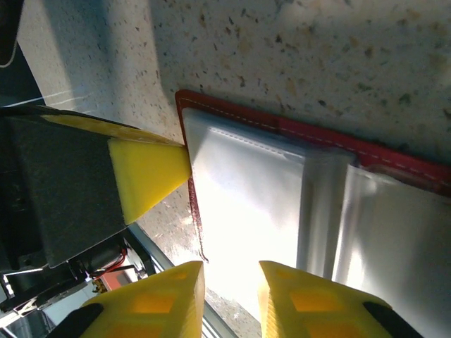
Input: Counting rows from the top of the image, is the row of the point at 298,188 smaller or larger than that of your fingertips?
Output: smaller
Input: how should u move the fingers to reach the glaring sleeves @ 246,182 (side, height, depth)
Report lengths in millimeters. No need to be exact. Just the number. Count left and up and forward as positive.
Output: -6, 26, 16
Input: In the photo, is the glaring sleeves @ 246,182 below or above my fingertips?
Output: above
